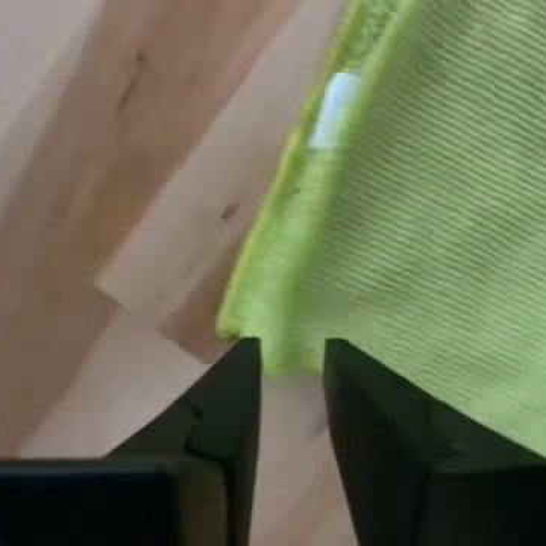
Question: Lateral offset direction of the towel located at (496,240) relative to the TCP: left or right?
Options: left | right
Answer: right

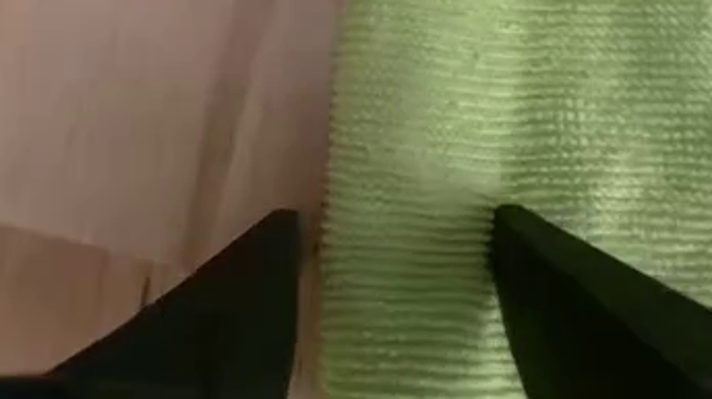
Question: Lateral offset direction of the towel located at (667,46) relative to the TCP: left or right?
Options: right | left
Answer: right

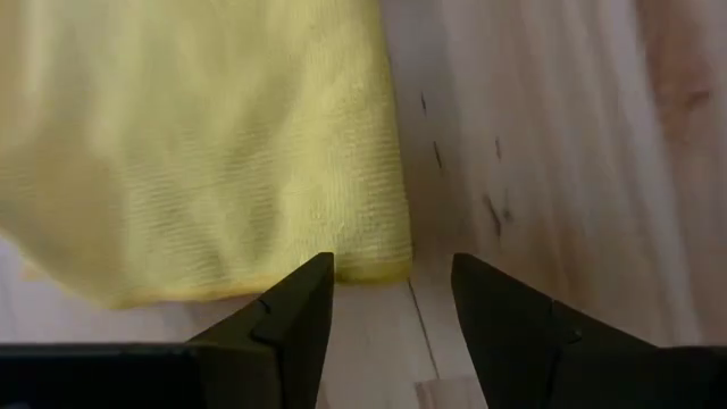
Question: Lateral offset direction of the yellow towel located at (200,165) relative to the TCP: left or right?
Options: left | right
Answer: left

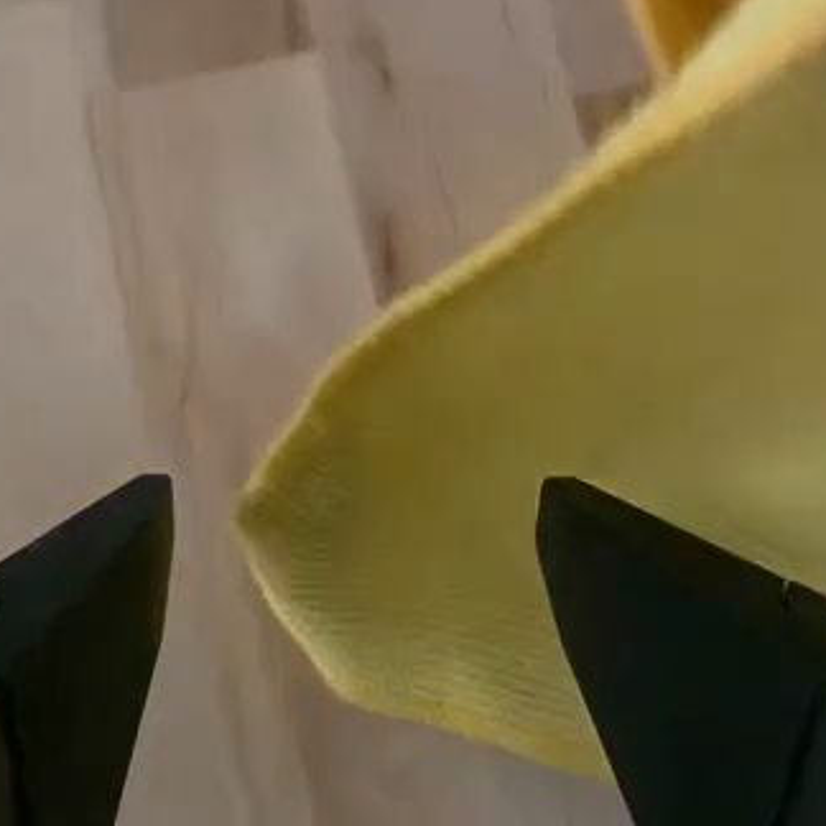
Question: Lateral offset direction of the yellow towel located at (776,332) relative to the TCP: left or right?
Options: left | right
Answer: right

